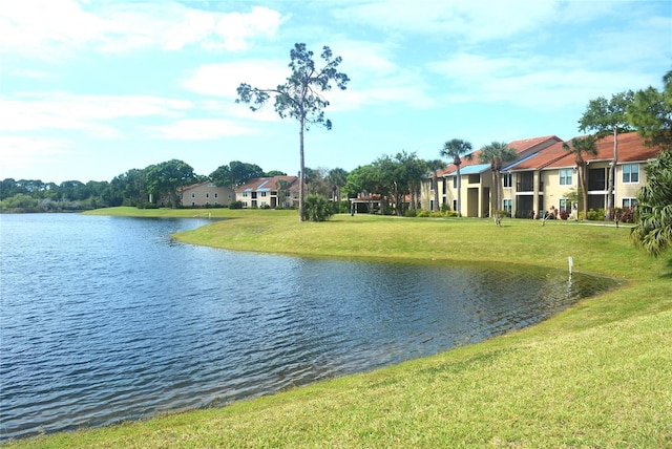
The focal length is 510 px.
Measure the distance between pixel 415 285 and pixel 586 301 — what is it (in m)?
8.11

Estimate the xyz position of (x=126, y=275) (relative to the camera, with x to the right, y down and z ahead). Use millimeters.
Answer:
(-12668, 3080, 31031)

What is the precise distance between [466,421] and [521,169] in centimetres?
6330

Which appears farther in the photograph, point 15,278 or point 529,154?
point 529,154

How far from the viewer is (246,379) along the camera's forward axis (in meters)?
13.1

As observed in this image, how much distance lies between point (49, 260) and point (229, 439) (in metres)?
36.8

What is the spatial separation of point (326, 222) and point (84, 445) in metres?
48.7

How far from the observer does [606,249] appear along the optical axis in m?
34.8

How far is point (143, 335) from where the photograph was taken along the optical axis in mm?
17406

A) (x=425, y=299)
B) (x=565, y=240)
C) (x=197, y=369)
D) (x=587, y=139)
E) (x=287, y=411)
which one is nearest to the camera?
(x=287, y=411)

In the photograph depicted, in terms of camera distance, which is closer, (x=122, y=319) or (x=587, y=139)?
(x=122, y=319)

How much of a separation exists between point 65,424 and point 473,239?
113ft

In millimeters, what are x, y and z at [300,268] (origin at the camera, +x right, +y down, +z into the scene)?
(-2335, 2893, 34062)

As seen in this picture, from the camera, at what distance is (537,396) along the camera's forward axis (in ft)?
28.2

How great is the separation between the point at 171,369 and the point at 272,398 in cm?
396

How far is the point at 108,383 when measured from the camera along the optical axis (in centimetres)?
1302

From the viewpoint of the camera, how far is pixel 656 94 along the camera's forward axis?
45719 millimetres

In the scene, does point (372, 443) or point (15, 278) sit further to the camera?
point (15, 278)

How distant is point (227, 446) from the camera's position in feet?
24.8

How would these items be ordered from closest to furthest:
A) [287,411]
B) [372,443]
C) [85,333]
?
[372,443] < [287,411] < [85,333]

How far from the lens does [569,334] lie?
1431cm

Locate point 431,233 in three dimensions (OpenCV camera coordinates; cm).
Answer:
(819, 77, 4425)

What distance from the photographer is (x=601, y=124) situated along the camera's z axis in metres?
54.1
